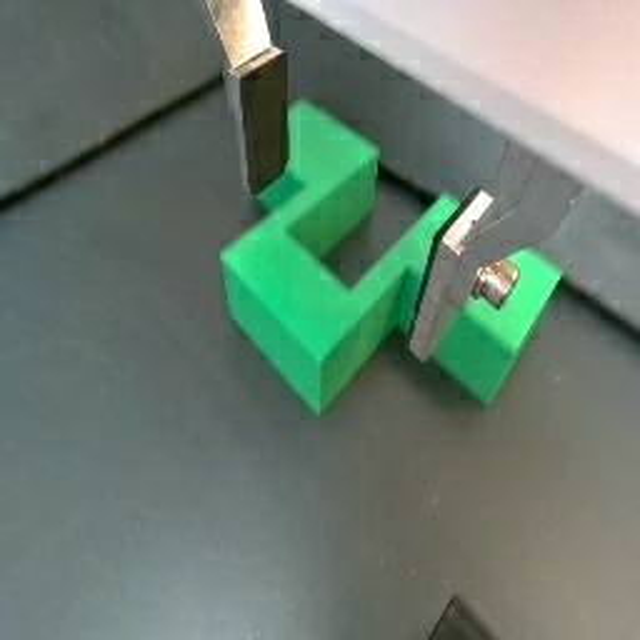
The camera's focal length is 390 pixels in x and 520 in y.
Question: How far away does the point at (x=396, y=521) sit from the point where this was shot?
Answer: 14.5 centimeters

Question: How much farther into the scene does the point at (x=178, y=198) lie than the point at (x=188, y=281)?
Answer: 3.4 centimeters

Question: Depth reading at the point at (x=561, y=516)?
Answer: 14.7 centimeters

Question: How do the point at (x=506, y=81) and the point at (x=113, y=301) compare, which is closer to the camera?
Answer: the point at (x=506, y=81)

